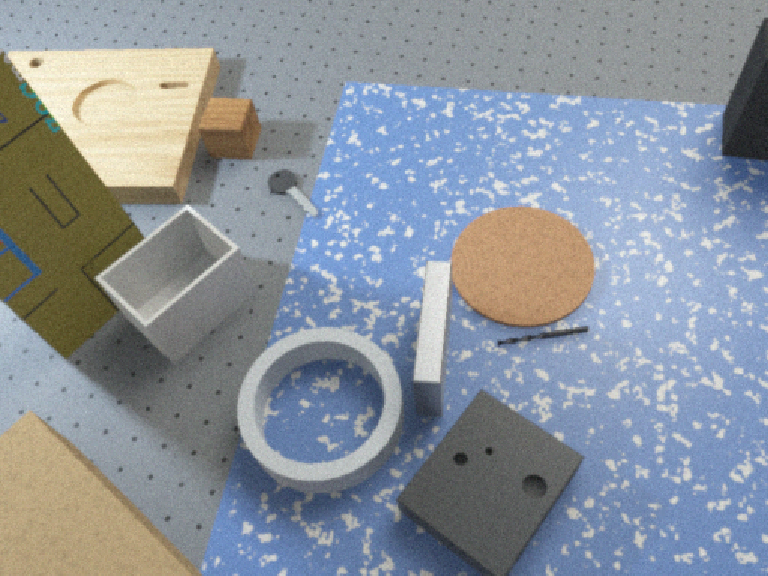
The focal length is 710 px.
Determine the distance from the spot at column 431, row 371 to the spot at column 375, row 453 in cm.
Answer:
about 5.5 cm
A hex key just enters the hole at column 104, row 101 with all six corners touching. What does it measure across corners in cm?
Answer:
about 5.1 cm
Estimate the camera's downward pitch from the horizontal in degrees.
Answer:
about 58 degrees
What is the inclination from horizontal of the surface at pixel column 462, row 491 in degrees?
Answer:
about 0 degrees
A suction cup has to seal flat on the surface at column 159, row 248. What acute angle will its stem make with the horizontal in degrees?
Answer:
about 0 degrees
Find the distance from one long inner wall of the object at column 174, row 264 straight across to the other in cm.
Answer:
about 4.7 cm
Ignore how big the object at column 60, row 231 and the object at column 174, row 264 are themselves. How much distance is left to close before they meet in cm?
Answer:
about 0.9 cm
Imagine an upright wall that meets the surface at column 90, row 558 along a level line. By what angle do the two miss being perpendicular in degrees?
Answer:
about 0 degrees
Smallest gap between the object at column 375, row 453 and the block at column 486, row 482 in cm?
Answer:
about 2.2 cm
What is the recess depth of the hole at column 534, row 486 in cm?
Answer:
about 0.6 cm
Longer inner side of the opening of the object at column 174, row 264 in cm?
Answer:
about 6.8 cm
